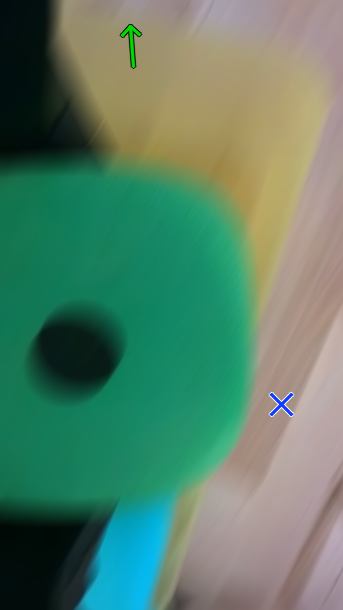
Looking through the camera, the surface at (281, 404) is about 17.3 centimeters away.
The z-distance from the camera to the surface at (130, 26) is 18.0 centimeters.
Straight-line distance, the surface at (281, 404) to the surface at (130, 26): 23.4 centimeters.
